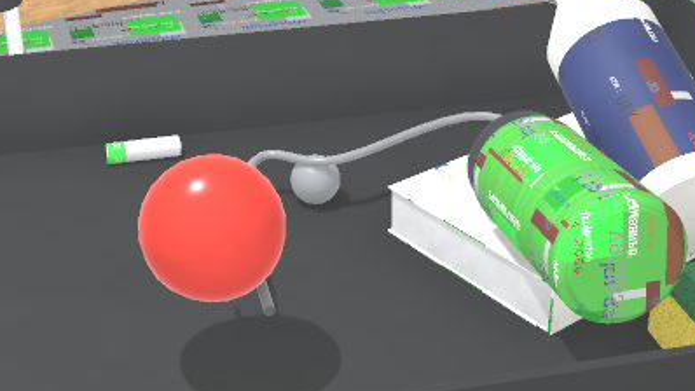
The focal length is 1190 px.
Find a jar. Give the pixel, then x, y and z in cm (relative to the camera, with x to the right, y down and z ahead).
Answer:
(577, 217), at (10.5, 1.0, 54.8)

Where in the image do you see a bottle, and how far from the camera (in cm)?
[645, 105], 65.1 cm

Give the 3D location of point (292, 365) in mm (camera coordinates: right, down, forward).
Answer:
(-29, 88, 620)

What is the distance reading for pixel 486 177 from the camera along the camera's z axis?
640mm

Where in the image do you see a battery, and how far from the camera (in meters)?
(144,149), 0.804 meters

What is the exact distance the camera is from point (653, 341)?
0.64 metres

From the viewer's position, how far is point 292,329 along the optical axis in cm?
64.8

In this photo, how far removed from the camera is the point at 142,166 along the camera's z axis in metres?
0.81

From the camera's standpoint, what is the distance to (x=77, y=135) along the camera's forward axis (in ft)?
2.71

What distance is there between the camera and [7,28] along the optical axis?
85.51 inches

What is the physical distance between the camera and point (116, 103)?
2.692ft

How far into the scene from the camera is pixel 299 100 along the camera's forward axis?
2.803 feet

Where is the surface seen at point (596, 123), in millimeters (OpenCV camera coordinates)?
(139, -41, 672)
